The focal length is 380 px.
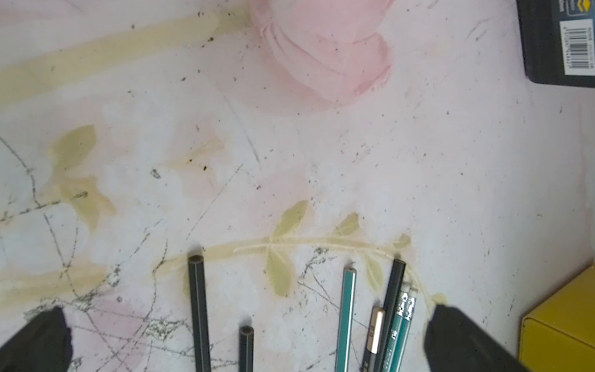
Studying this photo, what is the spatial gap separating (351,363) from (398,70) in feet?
0.576

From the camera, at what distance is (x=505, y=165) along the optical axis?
0.356 meters

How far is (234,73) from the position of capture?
17.0cm

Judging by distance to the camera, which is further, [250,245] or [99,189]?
[250,245]

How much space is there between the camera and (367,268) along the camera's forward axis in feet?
0.859

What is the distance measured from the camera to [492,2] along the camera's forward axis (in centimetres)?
29.5

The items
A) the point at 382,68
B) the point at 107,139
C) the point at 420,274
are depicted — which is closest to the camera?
the point at 107,139

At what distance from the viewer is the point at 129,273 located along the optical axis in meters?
0.161

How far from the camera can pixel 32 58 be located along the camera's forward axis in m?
0.118

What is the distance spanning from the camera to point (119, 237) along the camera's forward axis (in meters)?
0.154

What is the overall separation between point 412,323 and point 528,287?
187 mm

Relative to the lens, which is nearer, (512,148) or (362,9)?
(362,9)

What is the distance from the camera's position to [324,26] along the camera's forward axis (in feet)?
0.649

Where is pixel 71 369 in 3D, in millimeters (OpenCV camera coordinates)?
(-90, 67, 155)

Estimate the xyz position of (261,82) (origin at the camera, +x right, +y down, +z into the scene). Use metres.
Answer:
(-0.018, -0.048, 0.180)

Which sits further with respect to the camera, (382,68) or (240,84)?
(382,68)

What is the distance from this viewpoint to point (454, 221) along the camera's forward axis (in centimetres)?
31.9

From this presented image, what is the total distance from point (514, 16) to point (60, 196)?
350mm

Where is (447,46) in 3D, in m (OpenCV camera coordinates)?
(0.103, -0.092, 0.270)

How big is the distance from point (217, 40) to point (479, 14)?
22.0 centimetres

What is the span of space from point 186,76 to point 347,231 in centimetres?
13.4

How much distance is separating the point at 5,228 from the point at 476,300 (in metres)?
0.351

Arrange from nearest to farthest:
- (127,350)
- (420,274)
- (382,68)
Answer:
(127,350) < (382,68) < (420,274)
